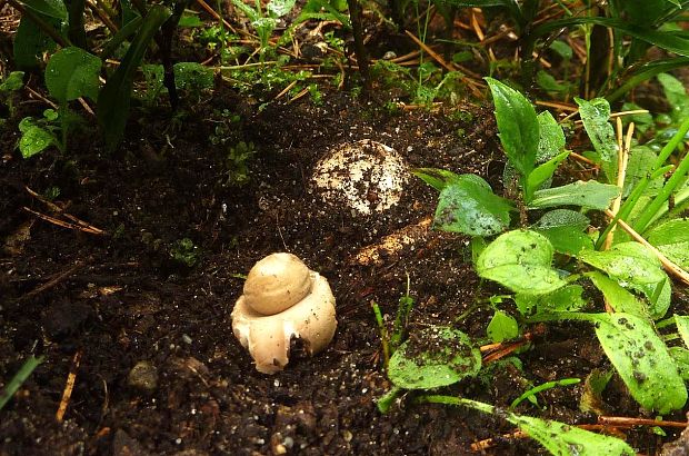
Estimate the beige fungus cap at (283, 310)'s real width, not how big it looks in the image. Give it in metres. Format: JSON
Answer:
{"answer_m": 0.041}
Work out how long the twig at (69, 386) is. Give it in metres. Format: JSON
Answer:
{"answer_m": 0.029}
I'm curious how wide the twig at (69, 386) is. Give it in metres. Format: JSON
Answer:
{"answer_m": 0.004}
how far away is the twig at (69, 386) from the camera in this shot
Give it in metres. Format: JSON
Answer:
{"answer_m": 0.376}
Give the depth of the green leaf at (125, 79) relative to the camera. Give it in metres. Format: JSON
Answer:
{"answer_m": 0.435}
